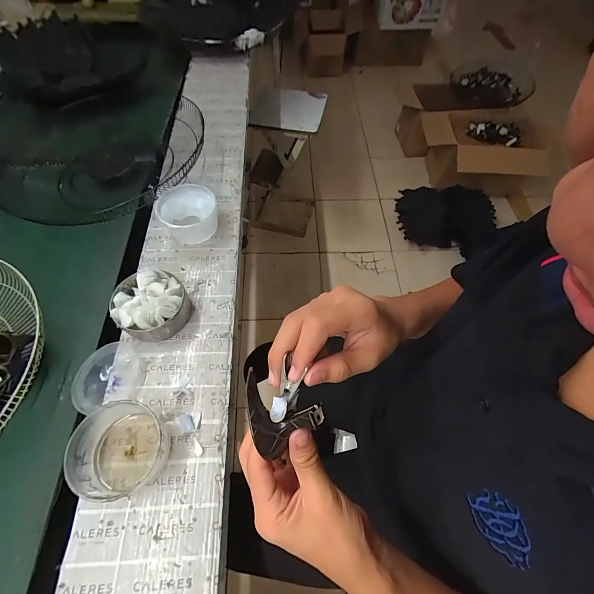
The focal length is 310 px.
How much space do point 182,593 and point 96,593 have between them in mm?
106

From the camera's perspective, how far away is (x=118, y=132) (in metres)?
0.90

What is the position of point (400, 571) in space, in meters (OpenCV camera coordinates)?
(0.082, 0.218, 0.249)

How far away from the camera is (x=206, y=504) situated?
43.0 centimetres

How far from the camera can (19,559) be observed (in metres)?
0.42

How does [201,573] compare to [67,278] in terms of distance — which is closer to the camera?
[201,573]

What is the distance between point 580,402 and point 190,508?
1.496 feet

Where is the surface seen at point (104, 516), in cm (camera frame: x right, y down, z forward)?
(-25.8, 29.5, 42.1)

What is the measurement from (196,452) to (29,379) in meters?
0.30

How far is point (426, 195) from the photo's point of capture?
73.01 inches

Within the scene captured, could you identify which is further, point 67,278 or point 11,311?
point 67,278

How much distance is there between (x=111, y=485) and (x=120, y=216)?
1.613ft

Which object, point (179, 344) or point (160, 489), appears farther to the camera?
point (179, 344)

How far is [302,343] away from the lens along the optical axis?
226 millimetres

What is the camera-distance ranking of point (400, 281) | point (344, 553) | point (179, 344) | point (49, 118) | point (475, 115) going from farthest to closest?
point (475, 115) > point (400, 281) > point (49, 118) > point (179, 344) > point (344, 553)

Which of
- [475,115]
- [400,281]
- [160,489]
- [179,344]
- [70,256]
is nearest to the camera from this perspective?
[160,489]

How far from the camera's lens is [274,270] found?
1653mm

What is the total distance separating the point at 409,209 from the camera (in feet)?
5.94

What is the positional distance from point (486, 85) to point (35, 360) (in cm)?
285.4

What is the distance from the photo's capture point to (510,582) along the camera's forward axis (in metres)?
0.20

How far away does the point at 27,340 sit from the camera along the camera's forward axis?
19.53 inches

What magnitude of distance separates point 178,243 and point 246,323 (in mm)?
874

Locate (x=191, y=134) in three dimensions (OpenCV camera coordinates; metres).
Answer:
(-0.275, -0.423, 0.819)
